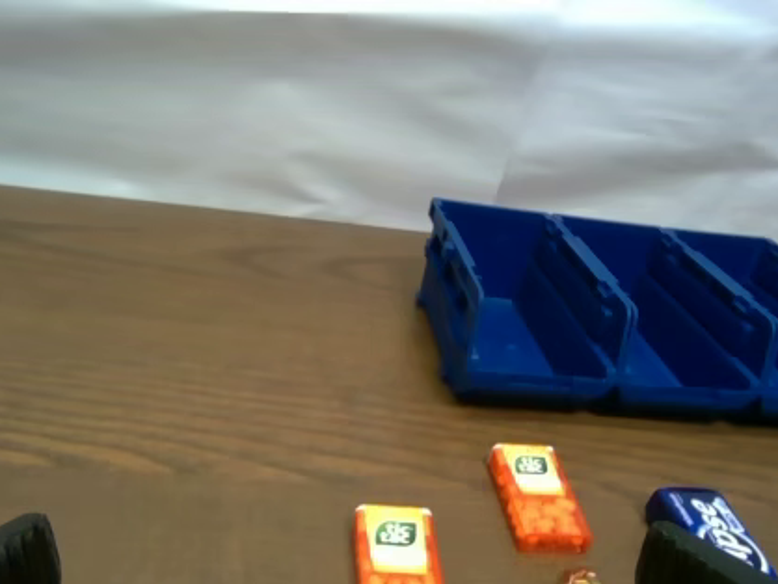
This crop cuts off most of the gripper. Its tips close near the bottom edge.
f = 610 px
Input: Before grasping the orange box located at (x=399, y=577), should you move the gripper right? True or false?
Output: true
Input: The blue tray located at (x=594, y=313) is on the left or the right of the end effector?
Output: right
Input: Robot, how far forward along the gripper's axis is the blue tray located at (x=594, y=313) from your fingertips in cm? A rough figure will do.
Output: 30 centimetres
Input: Along the gripper's pointing direction, how far is the fingertip plane from the orange box located at (x=399, y=577) in cm? A rough figure will do.
Output: 12 centimetres
Input: how far up or down should you move the gripper, in its own frame, to line up on the orange box located at (x=399, y=577) in cm? A rough figure will do.
Output: down 14 centimetres
